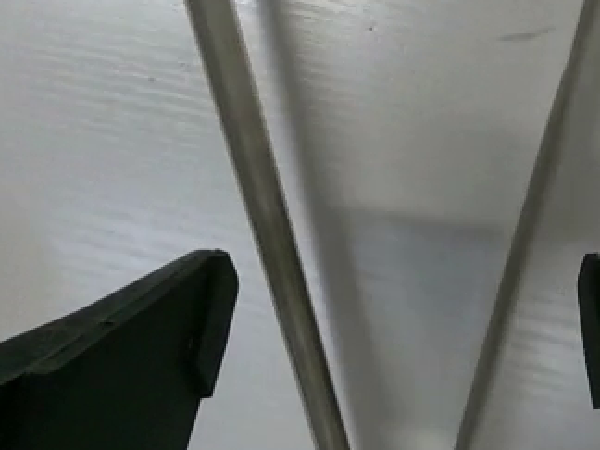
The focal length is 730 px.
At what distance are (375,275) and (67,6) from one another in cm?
10.5

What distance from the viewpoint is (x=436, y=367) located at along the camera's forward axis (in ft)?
0.635

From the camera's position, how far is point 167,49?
191 mm

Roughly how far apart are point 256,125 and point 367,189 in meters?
0.033

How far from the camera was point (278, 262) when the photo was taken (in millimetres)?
199

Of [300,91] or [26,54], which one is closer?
[300,91]

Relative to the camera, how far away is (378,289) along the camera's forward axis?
192 millimetres

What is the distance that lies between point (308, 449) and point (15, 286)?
3.83 inches

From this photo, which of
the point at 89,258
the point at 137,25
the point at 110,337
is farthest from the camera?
the point at 89,258

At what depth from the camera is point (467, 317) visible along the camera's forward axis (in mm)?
186

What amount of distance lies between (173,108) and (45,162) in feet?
0.139

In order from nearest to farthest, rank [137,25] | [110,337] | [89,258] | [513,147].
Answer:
1. [110,337]
2. [513,147]
3. [137,25]
4. [89,258]

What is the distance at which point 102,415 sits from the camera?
0.107 meters

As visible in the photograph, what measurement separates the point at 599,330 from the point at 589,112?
0.054m

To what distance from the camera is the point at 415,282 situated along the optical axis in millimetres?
188

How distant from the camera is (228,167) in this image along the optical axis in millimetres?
196

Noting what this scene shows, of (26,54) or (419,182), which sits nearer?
(419,182)

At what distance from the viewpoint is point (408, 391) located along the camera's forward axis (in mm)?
199

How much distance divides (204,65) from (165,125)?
0.020 m

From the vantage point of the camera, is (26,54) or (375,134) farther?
(26,54)

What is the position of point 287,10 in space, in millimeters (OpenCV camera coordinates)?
(-3, -52, 177)

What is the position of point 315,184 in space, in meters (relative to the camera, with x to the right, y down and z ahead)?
(0.004, -0.011, 0.189)

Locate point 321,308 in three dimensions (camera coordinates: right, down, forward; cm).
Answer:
(0.6, 2.2, 19.9)
